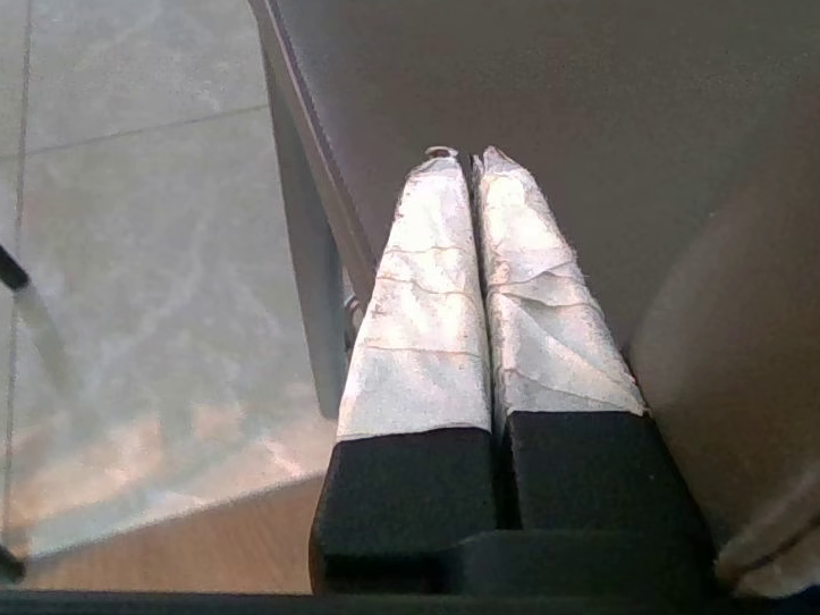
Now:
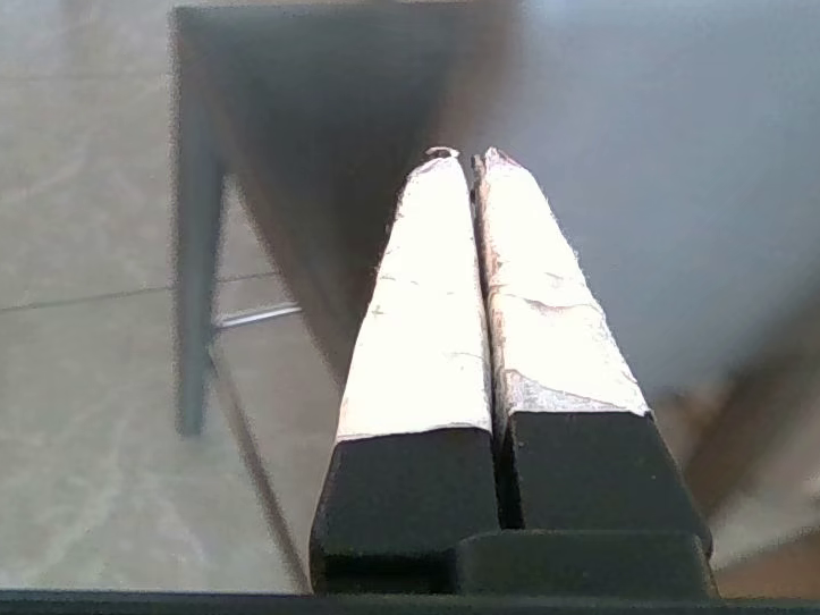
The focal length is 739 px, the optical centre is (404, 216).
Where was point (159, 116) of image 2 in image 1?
out of view
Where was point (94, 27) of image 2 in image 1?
out of view
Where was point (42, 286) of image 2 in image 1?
[128, 119]
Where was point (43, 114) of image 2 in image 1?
out of view
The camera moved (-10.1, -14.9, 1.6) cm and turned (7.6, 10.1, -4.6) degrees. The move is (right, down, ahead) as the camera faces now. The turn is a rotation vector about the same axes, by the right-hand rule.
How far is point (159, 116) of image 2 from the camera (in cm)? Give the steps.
In image 1: out of view, so can't triangulate
Depth by eye: about 142.9 cm
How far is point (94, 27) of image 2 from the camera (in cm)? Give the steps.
In image 1: out of view, so can't triangulate
Depth by eye: about 161.0 cm
